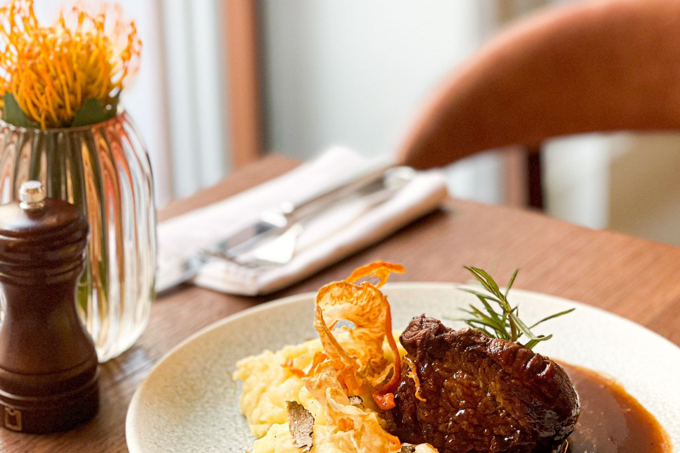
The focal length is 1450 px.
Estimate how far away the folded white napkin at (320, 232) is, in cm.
108.1
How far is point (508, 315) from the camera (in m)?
0.776
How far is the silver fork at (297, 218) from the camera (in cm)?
104.8
